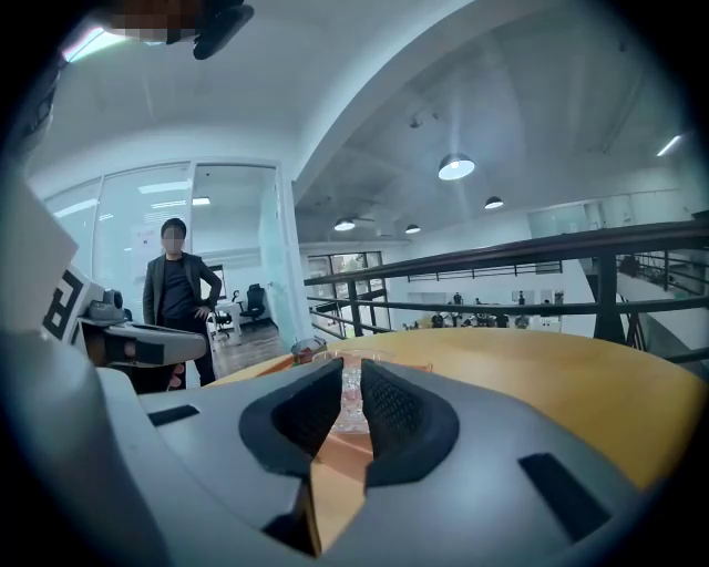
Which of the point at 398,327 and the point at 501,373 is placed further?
the point at 398,327

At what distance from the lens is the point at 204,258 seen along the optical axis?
3.258m

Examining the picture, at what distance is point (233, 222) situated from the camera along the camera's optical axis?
356.2cm

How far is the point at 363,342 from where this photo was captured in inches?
19.50

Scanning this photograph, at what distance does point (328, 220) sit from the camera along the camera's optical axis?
16.455 ft

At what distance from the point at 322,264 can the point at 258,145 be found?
433.1cm

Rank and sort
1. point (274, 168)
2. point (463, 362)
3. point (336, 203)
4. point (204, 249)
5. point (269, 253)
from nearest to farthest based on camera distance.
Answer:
point (463, 362)
point (274, 168)
point (269, 253)
point (204, 249)
point (336, 203)

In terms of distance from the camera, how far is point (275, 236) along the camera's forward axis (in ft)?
5.775

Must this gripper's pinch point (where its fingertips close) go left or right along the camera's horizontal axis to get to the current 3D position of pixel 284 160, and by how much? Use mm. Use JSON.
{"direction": "left", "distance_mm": 807}

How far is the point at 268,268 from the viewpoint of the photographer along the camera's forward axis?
2221 mm

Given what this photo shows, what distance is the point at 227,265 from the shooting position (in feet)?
12.128

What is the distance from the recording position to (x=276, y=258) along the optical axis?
1.835 m

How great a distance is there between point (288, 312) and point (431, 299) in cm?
590.4

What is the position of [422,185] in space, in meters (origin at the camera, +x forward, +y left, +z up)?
(4.125, -1.888, 2.654)

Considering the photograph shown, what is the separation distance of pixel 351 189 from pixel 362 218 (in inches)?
32.36

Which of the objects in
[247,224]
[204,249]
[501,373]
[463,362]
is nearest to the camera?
[501,373]

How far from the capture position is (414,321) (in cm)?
655.4

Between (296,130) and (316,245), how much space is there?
3.257 meters

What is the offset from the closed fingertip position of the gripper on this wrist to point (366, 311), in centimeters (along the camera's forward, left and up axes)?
(634.3, -44.8, -115.7)

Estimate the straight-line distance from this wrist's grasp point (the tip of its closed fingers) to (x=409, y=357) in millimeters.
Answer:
316

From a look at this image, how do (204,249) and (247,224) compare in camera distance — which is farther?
(247,224)

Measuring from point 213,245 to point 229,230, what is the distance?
1.779 ft

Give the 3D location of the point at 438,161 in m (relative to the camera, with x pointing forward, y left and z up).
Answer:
(3.139, -1.911, 2.747)

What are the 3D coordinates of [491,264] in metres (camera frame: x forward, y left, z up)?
(0.490, -0.476, 0.058)

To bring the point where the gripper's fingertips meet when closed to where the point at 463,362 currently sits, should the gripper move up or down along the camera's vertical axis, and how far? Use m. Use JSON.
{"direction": "down", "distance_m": 0.114}

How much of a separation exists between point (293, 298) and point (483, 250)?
1588 millimetres

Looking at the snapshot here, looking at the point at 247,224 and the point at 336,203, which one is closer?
the point at 247,224
